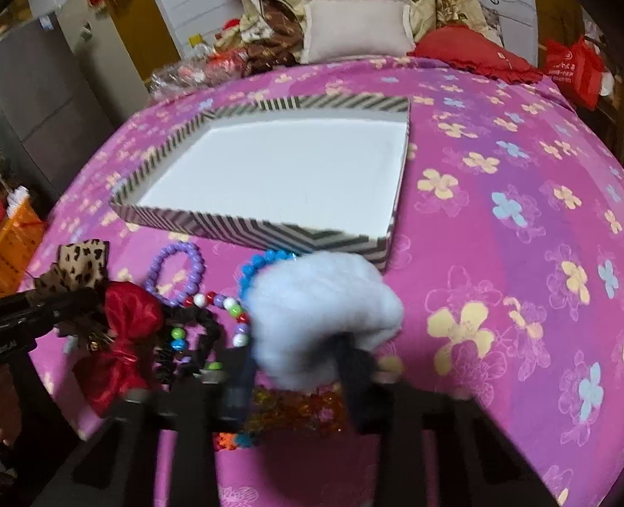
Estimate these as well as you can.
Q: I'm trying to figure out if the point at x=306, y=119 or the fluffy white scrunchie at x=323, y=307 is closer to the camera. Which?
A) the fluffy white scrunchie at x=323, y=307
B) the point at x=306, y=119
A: A)
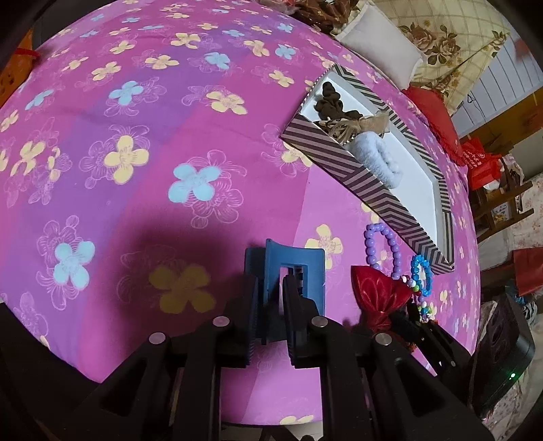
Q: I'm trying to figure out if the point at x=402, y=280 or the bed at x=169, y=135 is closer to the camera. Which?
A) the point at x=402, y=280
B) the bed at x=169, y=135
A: B)
